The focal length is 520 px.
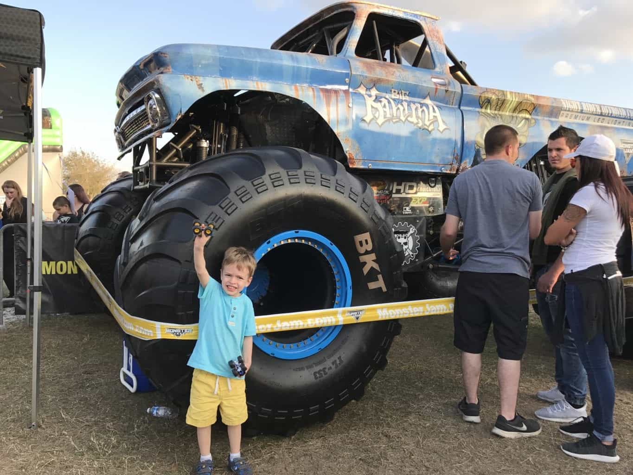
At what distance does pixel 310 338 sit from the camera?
9.89 ft

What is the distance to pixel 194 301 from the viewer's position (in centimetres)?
256

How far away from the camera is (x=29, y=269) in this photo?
5.14 m

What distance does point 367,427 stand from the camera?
3.05m

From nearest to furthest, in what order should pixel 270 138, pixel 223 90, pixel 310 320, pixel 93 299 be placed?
pixel 310 320 < pixel 223 90 < pixel 270 138 < pixel 93 299

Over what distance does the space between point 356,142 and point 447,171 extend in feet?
3.23

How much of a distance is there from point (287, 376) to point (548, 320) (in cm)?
201

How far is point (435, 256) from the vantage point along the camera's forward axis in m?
4.21

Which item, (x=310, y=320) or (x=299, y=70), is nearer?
(x=310, y=320)

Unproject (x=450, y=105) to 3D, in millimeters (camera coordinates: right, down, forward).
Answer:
(1150, -1132, 4406)

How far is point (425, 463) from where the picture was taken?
2.66m

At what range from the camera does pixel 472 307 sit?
126 inches

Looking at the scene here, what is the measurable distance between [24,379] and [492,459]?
3.31m

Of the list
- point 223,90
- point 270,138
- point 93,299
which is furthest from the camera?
point 93,299

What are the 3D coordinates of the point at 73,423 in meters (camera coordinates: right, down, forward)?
(-1.46, 1.11, 3.09)

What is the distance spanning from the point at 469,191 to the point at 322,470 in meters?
1.84

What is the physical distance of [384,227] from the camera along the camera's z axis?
3129 millimetres

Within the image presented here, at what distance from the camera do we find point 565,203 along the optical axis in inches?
137

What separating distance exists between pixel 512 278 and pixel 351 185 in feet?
3.67

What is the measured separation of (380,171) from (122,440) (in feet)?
8.75

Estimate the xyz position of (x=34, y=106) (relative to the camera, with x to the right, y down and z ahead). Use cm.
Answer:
(-170, -79, 310)

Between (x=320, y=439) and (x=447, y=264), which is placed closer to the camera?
(x=320, y=439)

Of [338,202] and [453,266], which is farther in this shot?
[453,266]
